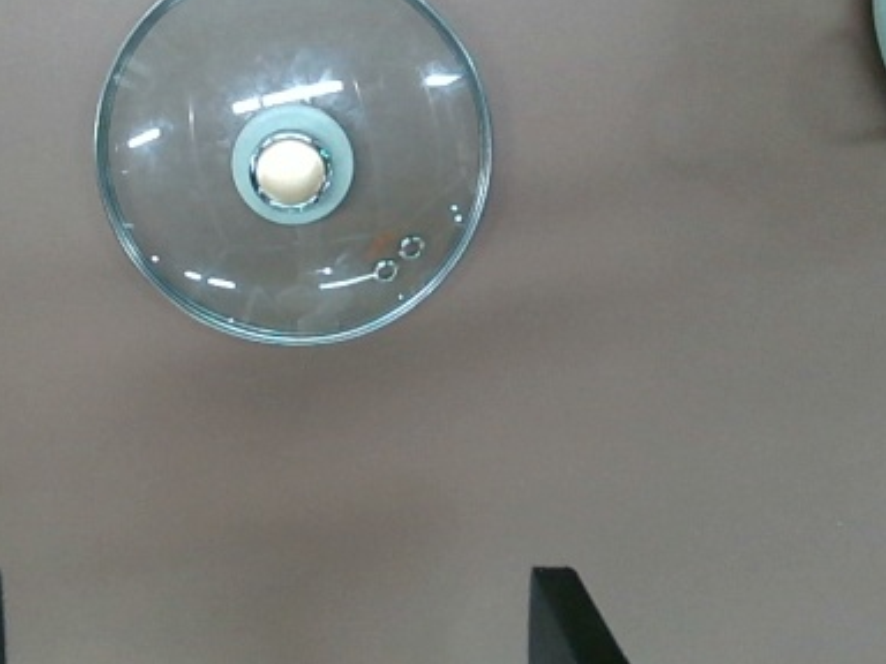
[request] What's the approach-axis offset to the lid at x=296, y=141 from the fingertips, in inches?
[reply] 13.8 inches.
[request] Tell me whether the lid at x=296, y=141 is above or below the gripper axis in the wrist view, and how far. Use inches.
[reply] Up by 3.7 inches.
